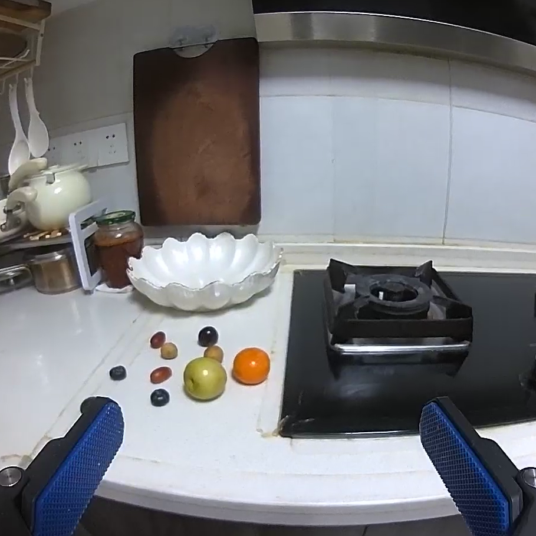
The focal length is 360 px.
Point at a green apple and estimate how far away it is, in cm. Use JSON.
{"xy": [206, 375], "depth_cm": 38.3}
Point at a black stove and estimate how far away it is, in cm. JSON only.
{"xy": [503, 344], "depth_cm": 45.7}
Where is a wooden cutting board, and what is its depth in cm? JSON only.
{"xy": [196, 107], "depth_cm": 65.4}
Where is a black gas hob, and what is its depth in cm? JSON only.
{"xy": [333, 394], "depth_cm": 39.3}
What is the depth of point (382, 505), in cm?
26.5
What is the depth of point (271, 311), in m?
0.60
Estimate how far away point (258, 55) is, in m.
0.60
